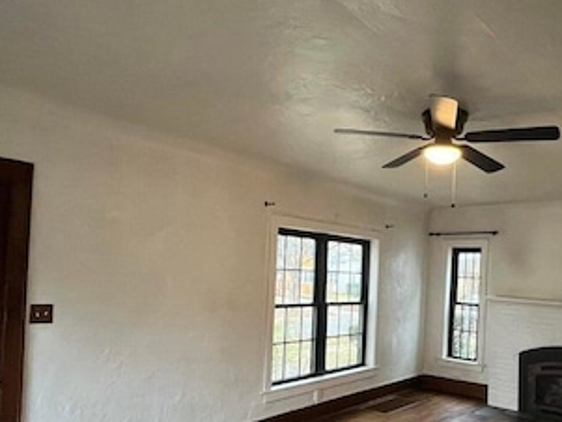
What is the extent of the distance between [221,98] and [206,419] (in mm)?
2693

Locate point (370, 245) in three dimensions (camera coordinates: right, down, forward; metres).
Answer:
(1.13, 0.44, 6.28)

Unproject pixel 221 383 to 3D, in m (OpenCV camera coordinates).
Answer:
(-0.49, 1.52, 4.55)

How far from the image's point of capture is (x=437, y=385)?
21.7 feet

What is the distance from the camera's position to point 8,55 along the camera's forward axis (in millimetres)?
2983

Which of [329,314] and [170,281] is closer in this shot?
[170,281]

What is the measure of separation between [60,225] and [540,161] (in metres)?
3.60

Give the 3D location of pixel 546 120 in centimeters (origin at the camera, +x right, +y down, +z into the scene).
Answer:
(163, -56, 303)

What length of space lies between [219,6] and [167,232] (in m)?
2.39

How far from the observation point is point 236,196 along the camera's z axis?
15.6 feet

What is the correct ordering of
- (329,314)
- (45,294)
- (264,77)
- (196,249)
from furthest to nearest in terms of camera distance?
(329,314) > (196,249) > (45,294) > (264,77)

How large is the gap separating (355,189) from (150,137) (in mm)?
2464

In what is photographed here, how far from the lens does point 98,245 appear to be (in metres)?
3.93

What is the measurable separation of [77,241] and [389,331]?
12.9ft

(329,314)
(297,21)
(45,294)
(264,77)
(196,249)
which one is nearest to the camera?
(297,21)

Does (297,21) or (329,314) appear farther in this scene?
(329,314)

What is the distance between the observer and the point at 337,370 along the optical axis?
19.1ft

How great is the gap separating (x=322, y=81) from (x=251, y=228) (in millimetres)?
2256

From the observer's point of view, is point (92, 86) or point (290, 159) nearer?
point (92, 86)

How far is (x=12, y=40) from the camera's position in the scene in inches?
109

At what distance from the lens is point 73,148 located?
386 cm

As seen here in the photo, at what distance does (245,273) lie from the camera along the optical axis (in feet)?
15.8

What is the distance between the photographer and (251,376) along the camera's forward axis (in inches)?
188
